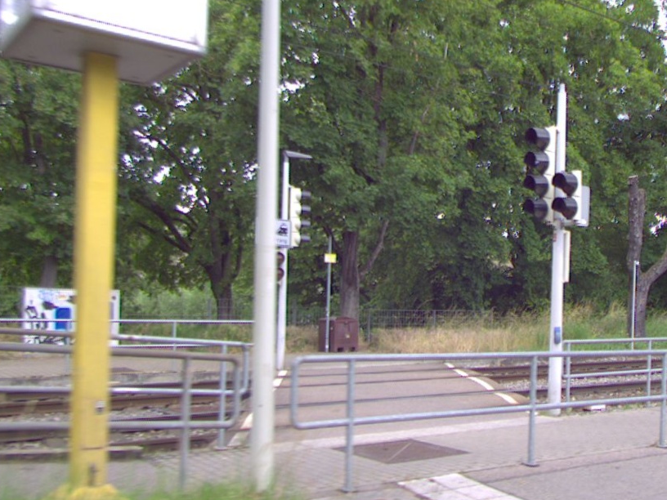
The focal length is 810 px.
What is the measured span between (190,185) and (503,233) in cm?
1107

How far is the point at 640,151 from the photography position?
31.1m

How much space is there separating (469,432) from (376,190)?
41.1 feet

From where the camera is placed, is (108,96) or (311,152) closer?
(108,96)

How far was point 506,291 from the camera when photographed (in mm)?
33903

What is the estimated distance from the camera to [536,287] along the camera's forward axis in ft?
104

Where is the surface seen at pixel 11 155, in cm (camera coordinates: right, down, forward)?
(-745, -209, 2020)

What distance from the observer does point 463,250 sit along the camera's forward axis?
2687cm

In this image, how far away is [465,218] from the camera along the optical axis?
97.9 ft

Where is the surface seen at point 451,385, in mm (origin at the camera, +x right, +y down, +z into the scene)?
(1934, 2115, 12957)

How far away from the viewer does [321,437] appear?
786 cm

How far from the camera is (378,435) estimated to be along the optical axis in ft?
25.9

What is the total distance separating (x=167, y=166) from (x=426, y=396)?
2307 centimetres

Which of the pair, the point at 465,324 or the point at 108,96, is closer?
the point at 108,96

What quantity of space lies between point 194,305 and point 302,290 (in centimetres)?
1756

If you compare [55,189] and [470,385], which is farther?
[55,189]

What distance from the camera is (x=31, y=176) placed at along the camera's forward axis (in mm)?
19501

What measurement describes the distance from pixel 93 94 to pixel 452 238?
2458 cm

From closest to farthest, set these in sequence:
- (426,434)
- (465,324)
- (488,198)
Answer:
1. (426,434)
2. (465,324)
3. (488,198)

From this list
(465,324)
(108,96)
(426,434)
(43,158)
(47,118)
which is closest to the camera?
(108,96)

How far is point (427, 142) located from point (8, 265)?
1063 centimetres

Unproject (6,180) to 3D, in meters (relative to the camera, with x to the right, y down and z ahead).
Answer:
(-7.08, -1.43, 18.92)

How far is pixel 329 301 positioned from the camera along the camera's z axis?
2060cm
